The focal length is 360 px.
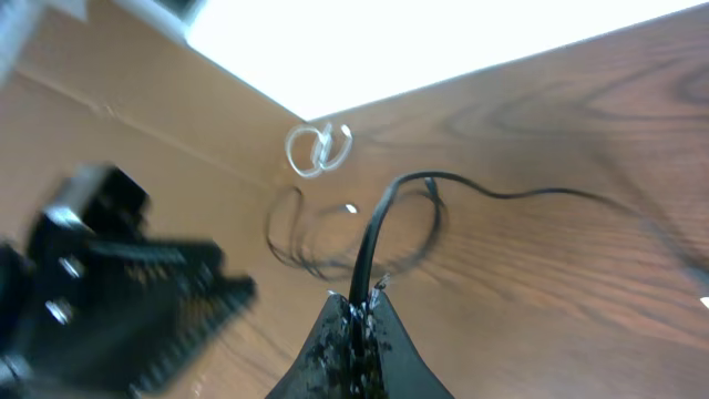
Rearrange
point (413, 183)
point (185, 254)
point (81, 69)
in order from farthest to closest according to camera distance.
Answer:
point (81, 69) → point (413, 183) → point (185, 254)

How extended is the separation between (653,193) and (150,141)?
34.48 inches

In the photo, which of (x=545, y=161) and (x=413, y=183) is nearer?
(x=545, y=161)

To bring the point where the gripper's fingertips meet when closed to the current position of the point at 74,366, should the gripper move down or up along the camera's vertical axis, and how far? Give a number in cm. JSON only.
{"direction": "down", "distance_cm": 3.8}

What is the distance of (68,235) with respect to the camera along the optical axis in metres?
0.170

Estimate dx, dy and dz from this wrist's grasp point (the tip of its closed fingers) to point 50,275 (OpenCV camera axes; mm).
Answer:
(-137, 1, 68)

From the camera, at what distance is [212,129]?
0.878 m

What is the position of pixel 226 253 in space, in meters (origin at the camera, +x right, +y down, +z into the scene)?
(-0.315, 0.140, 0.907)

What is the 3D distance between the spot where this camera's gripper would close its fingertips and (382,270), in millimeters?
478

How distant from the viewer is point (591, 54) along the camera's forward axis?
0.449 m

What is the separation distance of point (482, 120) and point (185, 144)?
661mm

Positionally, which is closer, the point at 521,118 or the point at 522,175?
the point at 522,175

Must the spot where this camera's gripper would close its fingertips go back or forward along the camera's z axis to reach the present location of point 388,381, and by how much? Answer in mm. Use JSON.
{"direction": "back", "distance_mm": 40}

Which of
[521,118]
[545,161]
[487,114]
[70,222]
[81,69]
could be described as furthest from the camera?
[81,69]

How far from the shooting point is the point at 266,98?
37.61 inches

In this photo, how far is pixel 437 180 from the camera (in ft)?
1.826

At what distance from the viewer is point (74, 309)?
0.157m

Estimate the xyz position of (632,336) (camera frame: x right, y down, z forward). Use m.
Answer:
(0.246, 0.121, 0.311)

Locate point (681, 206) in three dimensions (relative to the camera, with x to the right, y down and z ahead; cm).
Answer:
(29.9, 0.8, 32.2)

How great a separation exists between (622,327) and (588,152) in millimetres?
189

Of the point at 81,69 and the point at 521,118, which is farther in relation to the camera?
the point at 81,69

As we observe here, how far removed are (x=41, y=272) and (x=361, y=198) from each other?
0.540 meters

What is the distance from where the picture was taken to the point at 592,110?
419 millimetres

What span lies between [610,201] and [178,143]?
2.709 ft

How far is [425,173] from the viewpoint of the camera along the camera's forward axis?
22.79 inches

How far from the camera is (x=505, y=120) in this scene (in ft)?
1.661

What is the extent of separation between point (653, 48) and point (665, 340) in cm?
31.2
